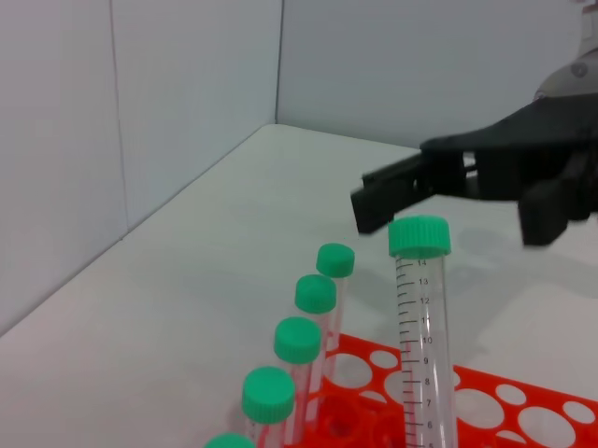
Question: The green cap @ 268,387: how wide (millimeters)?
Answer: Around 20 mm.

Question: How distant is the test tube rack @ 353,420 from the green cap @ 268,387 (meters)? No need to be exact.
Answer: Around 0.10 m.

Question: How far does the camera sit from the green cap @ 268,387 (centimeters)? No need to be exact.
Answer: Around 22 cm.

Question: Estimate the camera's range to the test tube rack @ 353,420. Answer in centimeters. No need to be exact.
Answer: Around 30 cm.

